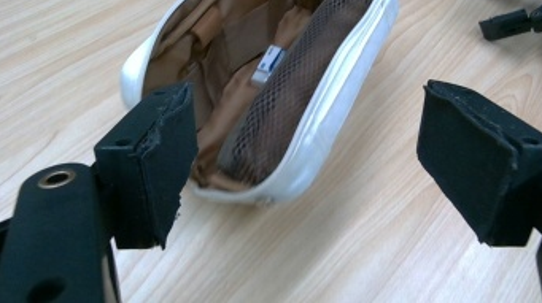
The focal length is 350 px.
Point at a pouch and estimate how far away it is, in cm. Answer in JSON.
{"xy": [269, 37], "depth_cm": 30.1}
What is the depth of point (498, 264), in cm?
23.1
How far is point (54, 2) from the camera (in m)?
0.346
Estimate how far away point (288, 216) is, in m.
0.239
